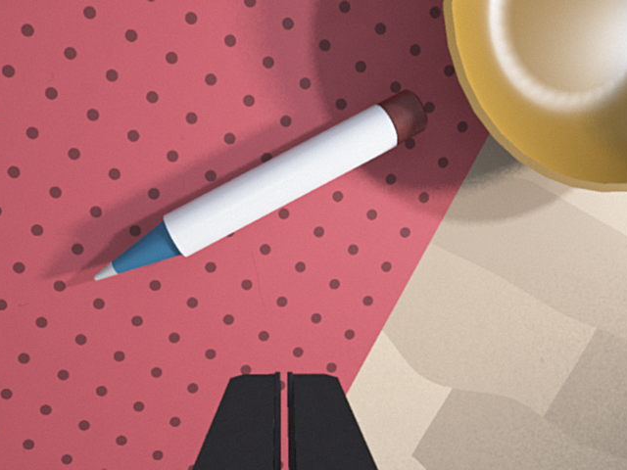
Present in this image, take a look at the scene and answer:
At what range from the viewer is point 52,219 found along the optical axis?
171 mm

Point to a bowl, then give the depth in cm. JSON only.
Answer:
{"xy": [583, 85], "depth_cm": 19.7}

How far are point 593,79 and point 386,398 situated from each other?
154mm

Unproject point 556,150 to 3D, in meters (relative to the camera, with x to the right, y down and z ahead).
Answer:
(0.092, -0.032, 0.187)

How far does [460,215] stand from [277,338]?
90mm

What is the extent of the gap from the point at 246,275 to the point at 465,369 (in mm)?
104

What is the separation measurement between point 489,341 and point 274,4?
162 millimetres

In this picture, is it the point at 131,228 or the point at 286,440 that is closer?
the point at 131,228

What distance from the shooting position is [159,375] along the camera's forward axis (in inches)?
7.31

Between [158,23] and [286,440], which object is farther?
[286,440]

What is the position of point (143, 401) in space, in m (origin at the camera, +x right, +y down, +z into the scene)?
(-0.068, 0.067, 0.186)

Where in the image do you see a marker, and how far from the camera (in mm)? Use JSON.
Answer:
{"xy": [276, 182], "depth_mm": 167}

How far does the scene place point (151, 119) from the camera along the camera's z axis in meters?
0.172

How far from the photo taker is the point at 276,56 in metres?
0.178

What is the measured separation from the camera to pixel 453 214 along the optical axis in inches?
7.86

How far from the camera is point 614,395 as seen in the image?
0.225m

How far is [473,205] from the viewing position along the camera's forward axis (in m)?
0.201

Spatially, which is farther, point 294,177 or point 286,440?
point 286,440

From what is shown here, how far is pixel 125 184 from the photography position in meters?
0.174
